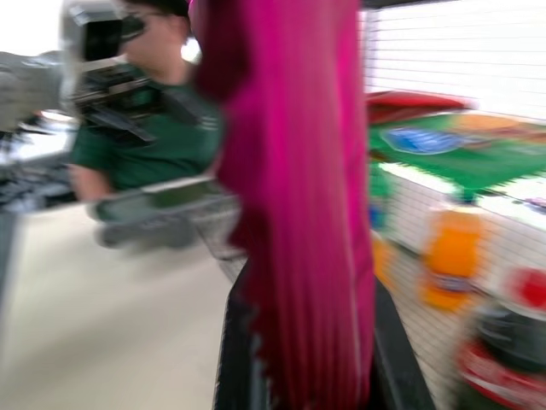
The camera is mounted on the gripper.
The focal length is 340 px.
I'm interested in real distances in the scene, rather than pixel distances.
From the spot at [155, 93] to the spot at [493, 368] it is 36.5 centimeters.
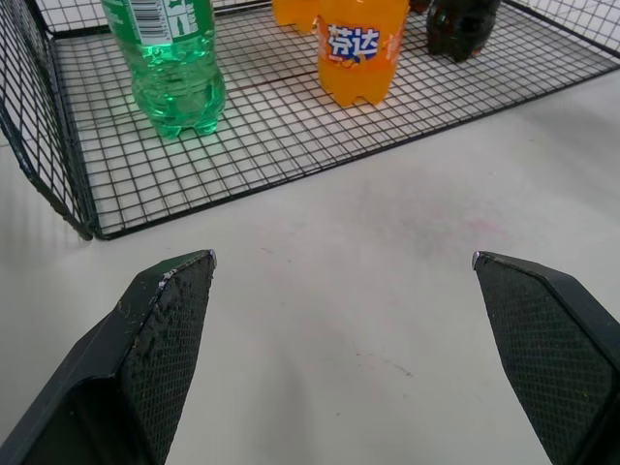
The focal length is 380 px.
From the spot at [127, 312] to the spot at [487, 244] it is 20.5 centimeters.
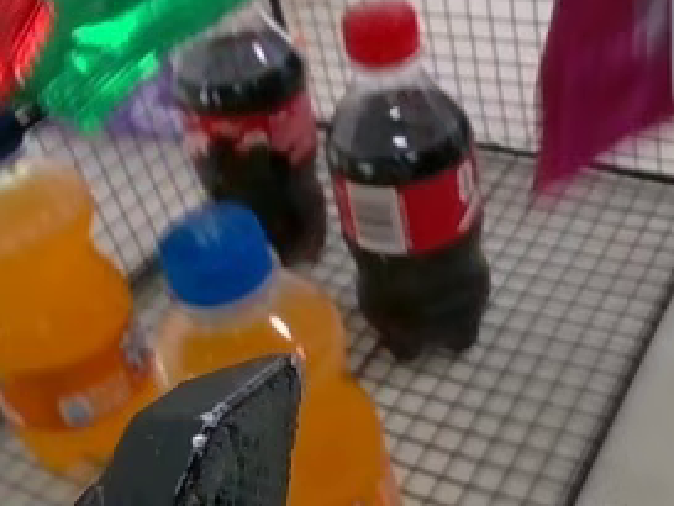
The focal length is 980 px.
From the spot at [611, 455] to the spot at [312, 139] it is 19.0 centimeters.
